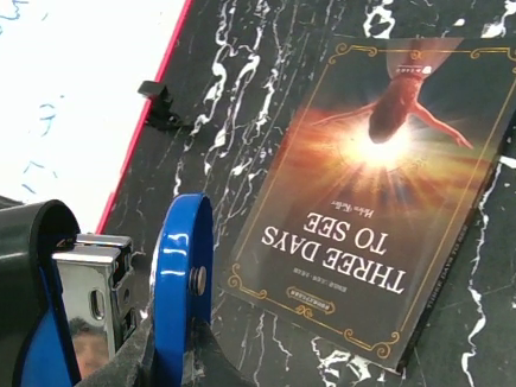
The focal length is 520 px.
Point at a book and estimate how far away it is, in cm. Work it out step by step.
Location: (354, 230)
Edges: (309, 329), (440, 38)
Span in the image = √((440 − 309)² + (329 − 38)²) = 319 px
Actual span ≈ 20.7 cm
Distance = focal length × actual span ÷ span in the image = 520 × 20.7 ÷ 319 = 33.7 cm
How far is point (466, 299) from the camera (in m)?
0.282
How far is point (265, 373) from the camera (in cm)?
36.1
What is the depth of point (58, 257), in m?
0.122
